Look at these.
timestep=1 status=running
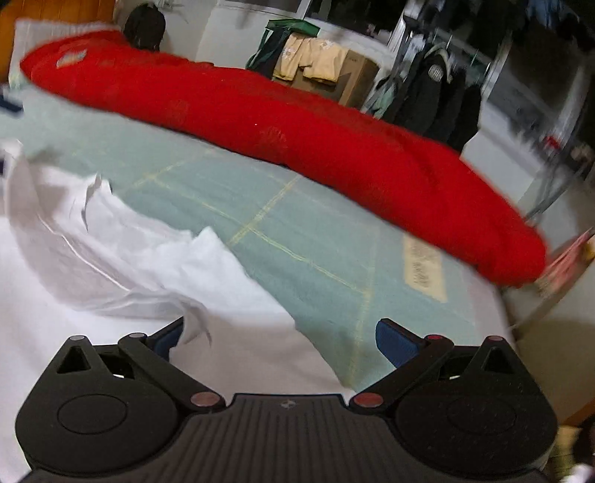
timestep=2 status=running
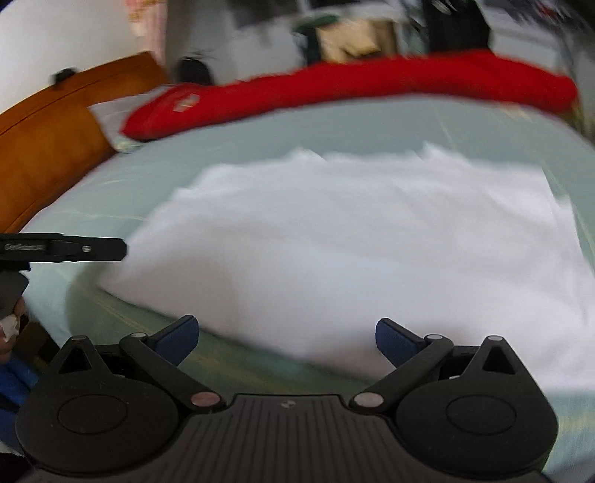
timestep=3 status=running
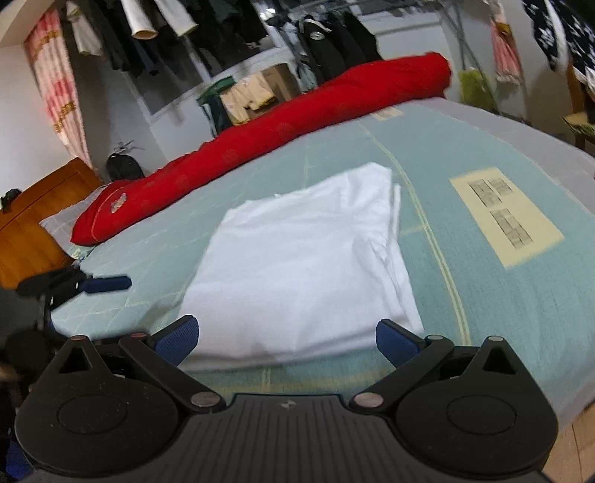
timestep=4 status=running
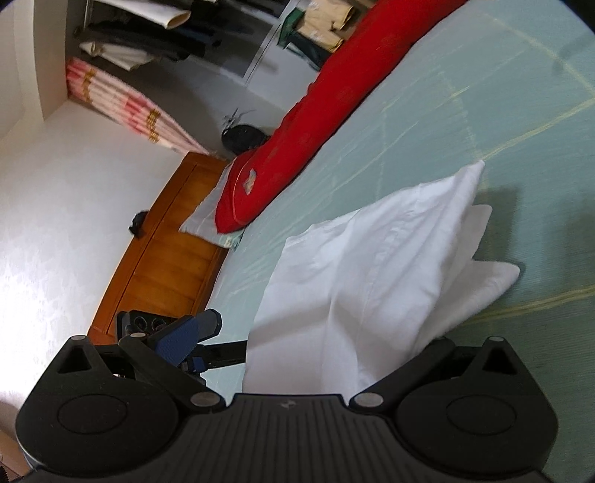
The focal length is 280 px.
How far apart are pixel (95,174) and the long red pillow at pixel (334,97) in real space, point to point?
1.49 m or so.
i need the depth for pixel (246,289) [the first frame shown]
Depth: 0.22 m.
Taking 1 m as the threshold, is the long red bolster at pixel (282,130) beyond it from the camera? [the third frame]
Nope
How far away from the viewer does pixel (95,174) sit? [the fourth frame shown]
That's 1.32 m.
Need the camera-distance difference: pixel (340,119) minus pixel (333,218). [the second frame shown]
Around 0.28 m deeper.
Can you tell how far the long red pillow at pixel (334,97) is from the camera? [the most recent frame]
Its depth is about 0.59 m.
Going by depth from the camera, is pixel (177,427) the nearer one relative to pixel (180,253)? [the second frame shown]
Yep
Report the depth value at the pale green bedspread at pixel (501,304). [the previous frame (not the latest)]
The depth is 0.15 m.
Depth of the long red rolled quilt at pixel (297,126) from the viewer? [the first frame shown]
0.42 m from the camera.
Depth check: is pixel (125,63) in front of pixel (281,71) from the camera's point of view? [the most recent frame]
Yep
